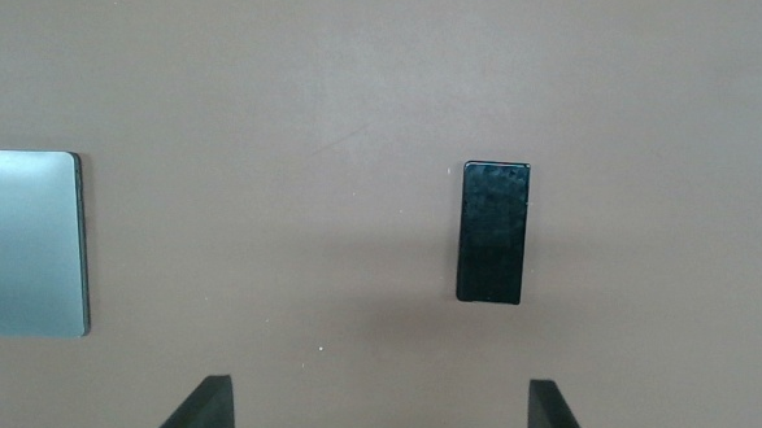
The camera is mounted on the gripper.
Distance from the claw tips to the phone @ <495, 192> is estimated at 40.6 cm.
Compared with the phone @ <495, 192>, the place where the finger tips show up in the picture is lower.
